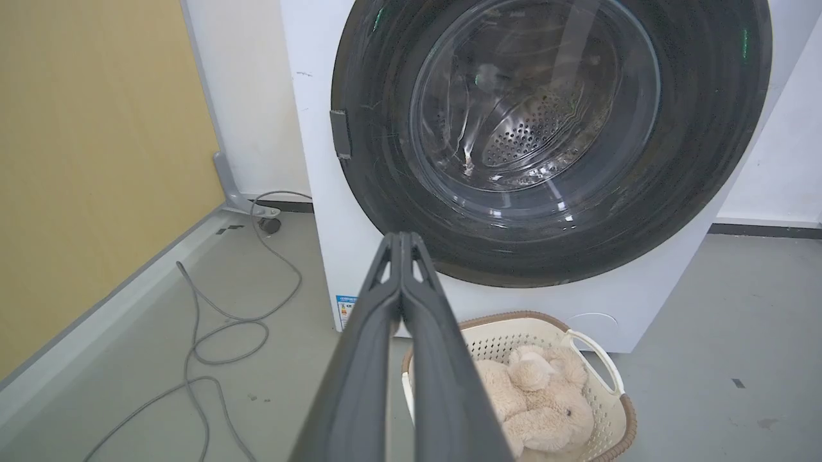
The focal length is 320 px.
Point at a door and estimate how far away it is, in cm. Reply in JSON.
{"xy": [551, 140], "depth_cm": 45.8}
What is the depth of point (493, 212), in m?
0.50
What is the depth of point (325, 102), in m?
0.41
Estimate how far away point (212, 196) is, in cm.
103.7
